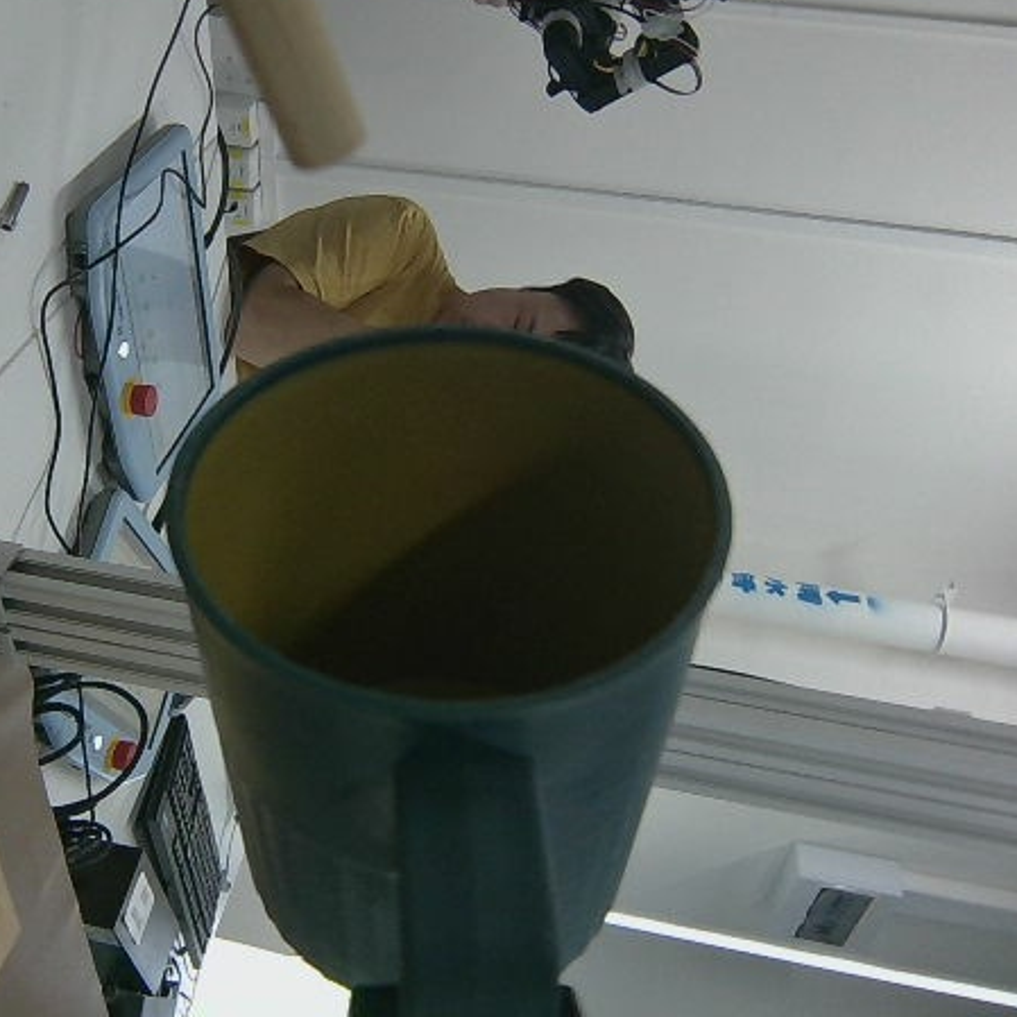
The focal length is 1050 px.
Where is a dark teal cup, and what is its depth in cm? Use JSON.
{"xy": [449, 540], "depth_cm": 20.0}
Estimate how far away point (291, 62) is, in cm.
11.2
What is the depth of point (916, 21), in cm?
203.2
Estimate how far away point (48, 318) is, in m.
0.818
